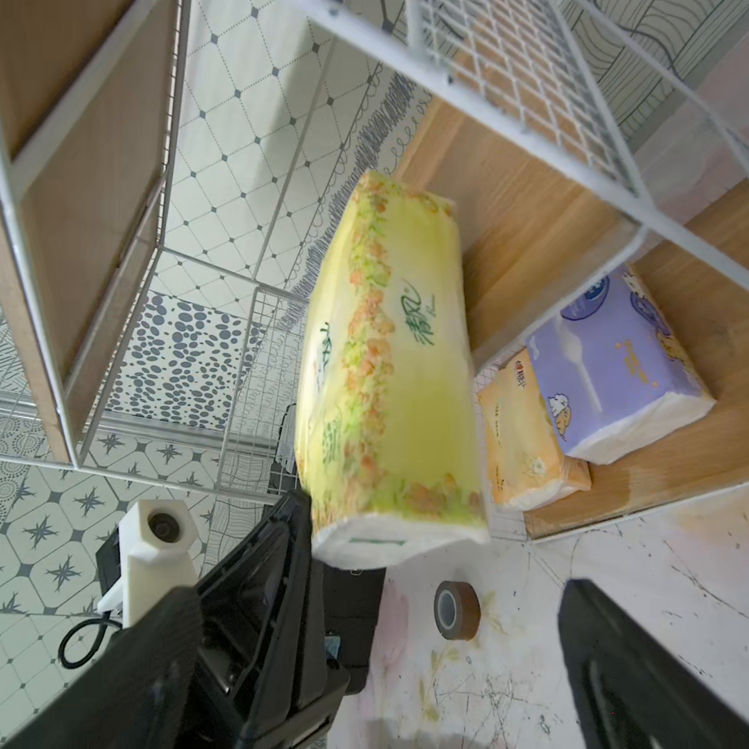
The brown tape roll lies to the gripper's right.
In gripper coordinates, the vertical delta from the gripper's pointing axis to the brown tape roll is 35.7 cm down.
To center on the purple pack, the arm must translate right.
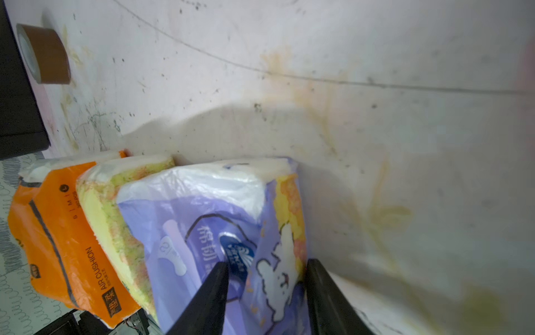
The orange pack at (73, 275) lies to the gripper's left.
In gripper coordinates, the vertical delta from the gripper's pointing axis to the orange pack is 6.2 cm down.
